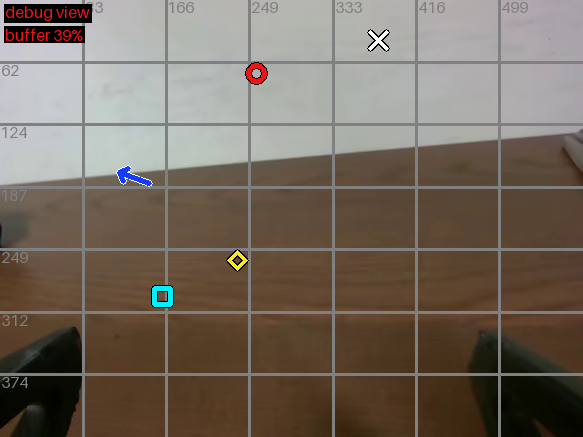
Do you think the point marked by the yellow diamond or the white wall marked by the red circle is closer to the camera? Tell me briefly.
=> The nearer one is the point marked by the yellow diamond.
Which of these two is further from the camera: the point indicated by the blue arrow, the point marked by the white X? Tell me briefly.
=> The point indicated by the blue arrow.
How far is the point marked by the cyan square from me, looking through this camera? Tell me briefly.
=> Close to 15.1 inches.
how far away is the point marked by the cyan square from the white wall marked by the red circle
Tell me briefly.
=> Around 13.7 inches, point to point.
